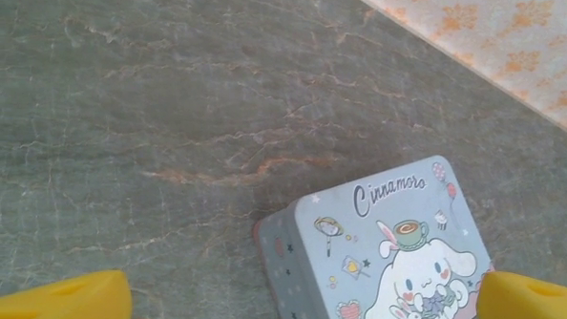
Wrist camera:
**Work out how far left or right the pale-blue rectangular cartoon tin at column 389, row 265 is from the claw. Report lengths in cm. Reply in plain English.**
The left-right offset of the pale-blue rectangular cartoon tin at column 389, row 265 with respect to the end effector is 6.1 centimetres right.

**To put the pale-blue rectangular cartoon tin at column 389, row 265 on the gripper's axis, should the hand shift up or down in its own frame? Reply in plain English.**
In the tool frame, the vertical direction toward the pale-blue rectangular cartoon tin at column 389, row 265 is down.

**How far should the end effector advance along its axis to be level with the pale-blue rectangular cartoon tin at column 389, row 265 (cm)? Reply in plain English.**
The fingertips would come level with the pale-blue rectangular cartoon tin at column 389, row 265 after a forward move of 13.5 centimetres.

